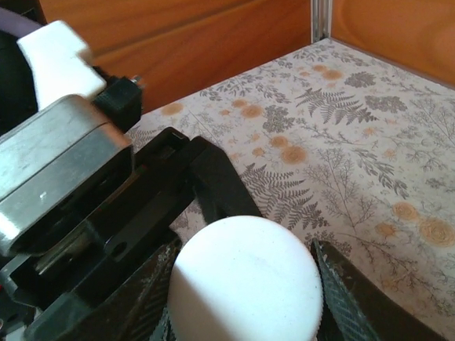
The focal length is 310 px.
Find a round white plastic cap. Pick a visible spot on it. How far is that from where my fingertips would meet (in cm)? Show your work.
Where the fingertips would meet: pixel (243, 257), depth ≈ 9.6 cm
Round white plastic cap: pixel (245, 281), depth ≈ 7.9 cm
Ahead = object depth − fingertip depth = 7.9 − 9.6 = -1.7 cm
Right of the fingertips ≈ 0.0 cm
Down from the fingertips ≈ 0.1 cm
Straight-line distance = √(ahead² + right² + down²) = √((-1.7)² + 0.0² + 0.1²) = 1.7 cm
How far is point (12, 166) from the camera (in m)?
0.07
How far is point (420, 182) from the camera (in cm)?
40.4
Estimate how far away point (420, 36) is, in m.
0.60
